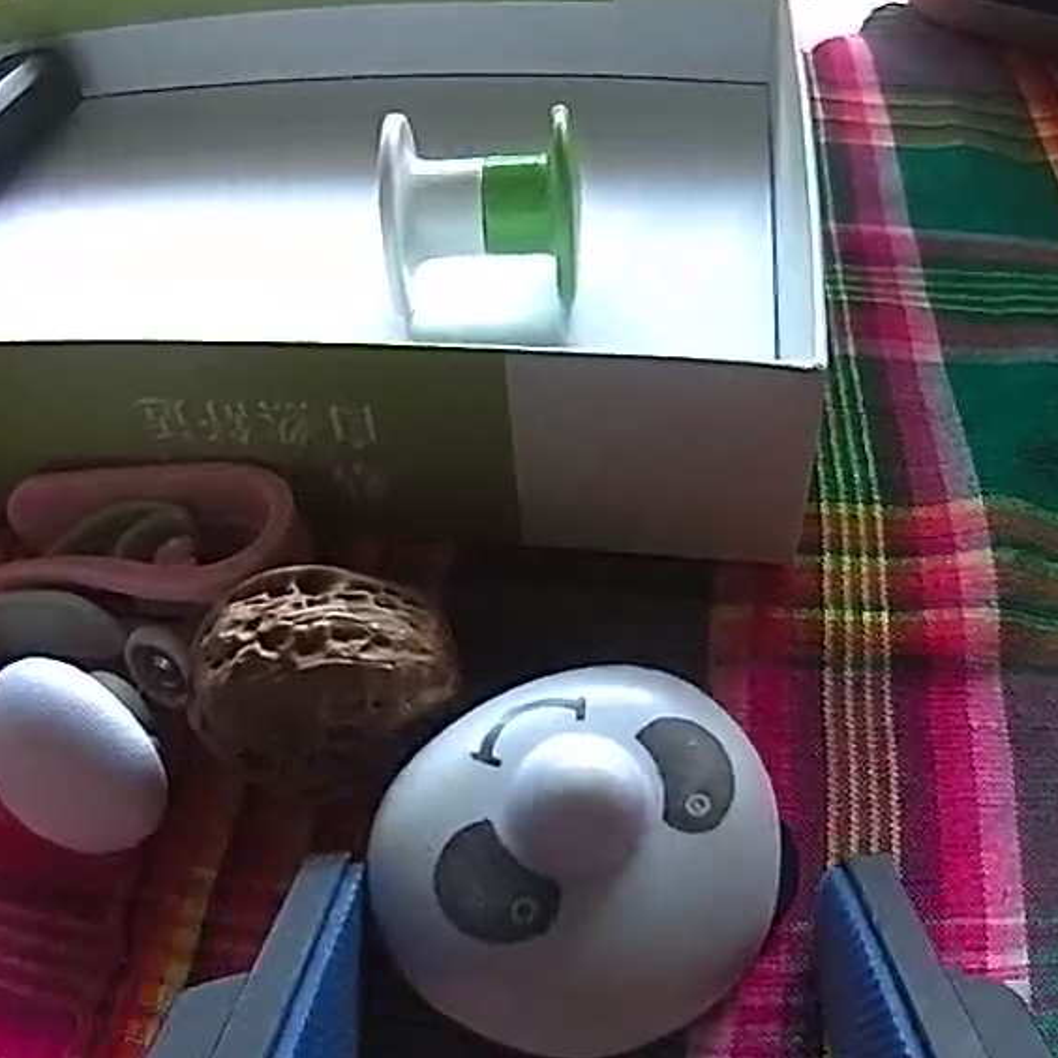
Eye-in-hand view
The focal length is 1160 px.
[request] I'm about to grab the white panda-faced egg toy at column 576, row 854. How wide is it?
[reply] Probably around 4.2 cm.
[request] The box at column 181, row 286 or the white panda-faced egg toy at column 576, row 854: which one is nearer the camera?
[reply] It looks like the white panda-faced egg toy is nearer.
